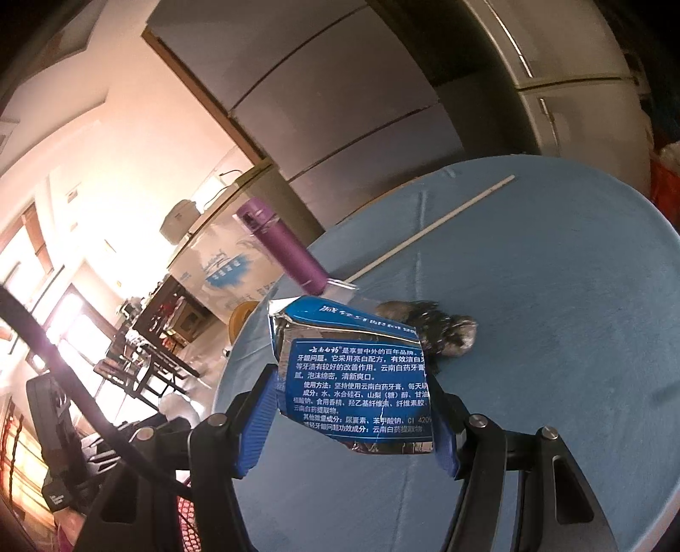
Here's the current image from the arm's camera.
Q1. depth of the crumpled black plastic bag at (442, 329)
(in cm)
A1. 24.0cm.

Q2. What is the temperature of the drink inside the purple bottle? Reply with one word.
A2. Unknown

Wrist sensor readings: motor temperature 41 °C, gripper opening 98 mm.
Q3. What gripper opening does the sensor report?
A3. The sensor reports a gripper opening of 98 mm.

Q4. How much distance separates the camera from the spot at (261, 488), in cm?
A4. 26.2cm.

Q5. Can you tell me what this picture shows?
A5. A gripper holds a blue box with Chinese text over a round table with a blue cover, with a purple bottle, a thin pale stick and a dark crumpled item on it, in a room with a refrigerator and other furniture.

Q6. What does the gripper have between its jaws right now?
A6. It is holding a crumpled blue cardboard box with white Chinese writing on it.

